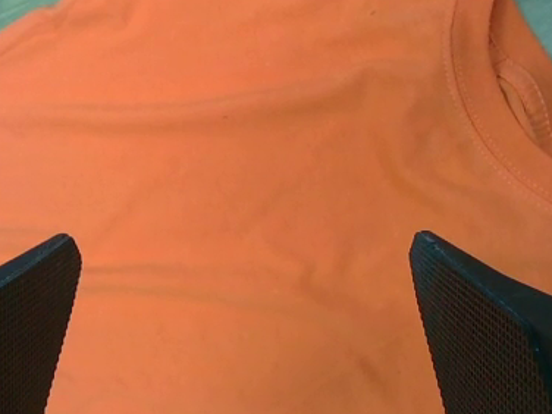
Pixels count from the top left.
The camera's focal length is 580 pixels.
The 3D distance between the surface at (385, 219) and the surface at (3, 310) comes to 23.7 centimetres.
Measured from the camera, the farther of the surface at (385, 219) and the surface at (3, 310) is the surface at (385, 219).
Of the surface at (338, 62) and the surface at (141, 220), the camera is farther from the surface at (141, 220).
